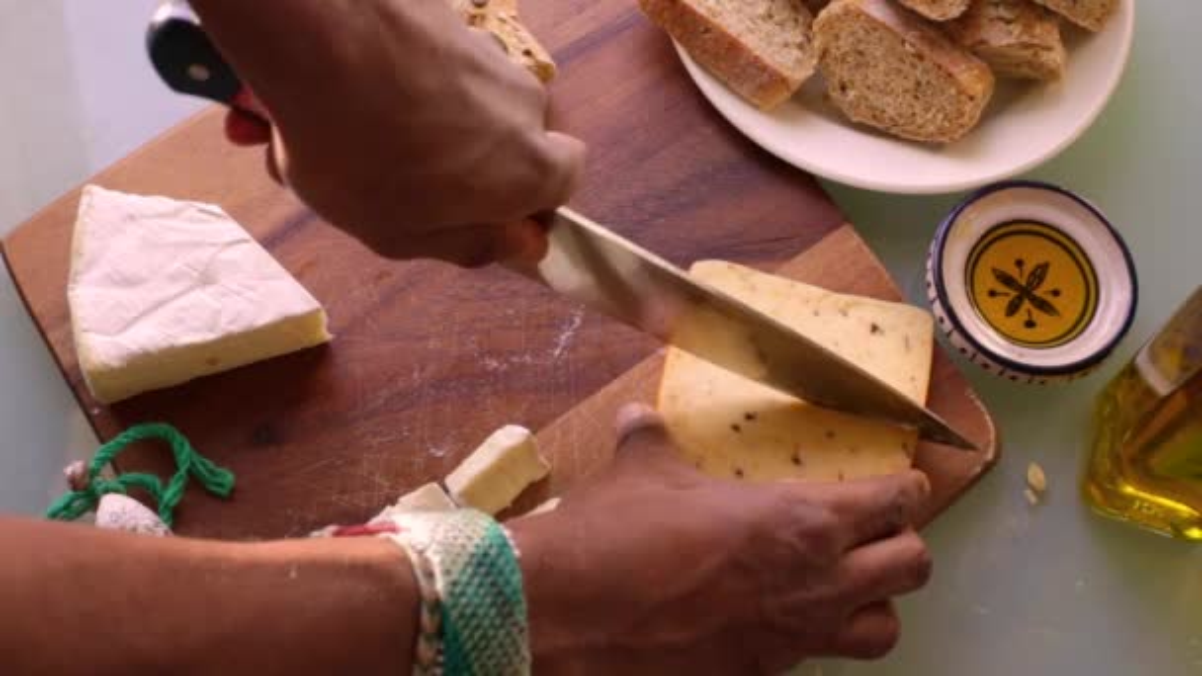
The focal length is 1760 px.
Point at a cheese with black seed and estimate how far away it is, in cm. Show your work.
Location: (781, 420)
Edges: (665, 420), (932, 352)
Apparent size = √((932 - 665)² + (420 - 352)²) = 276 px
Real size ≈ 11.0 cm
Distance from the camera = focal length × real size / apparent size = 1760 × 11.0 / 276 = 70.1 cm
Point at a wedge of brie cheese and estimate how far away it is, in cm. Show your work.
Location: (176, 295)
Edges: (72, 275), (325, 325)
Apparent size = √((325 - 72)² + (325 - 275)²) = 258 px
Real size ≈ 10.5 cm
Distance from the camera = focal length × real size / apparent size = 1760 × 10.5 / 258 = 71.6 cm
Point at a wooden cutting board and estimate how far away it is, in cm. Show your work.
Location: (823, 269)
Edges: (538, 435), (957, 372)
Apparent size = √((957 - 538)² + (435 - 372)²) = 424 px
Real size ≈ 17.2 cm
Distance from the camera = focal length × real size / apparent size = 1760 × 17.2 / 424 = 71.4 cm
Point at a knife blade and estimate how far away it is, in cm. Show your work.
Location: (712, 323)
Edges: (550, 244), (973, 449)
Apparent size = √((973 - 550)² + (449 - 244)²) = 470 px
Real size ≈ 18.0 cm
Distance from the camera = focal length × real size / apparent size = 1760 × 18.0 / 470 = 67.4 cm
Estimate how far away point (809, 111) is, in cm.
76.3
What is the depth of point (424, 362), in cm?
73.1
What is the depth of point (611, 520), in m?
0.64
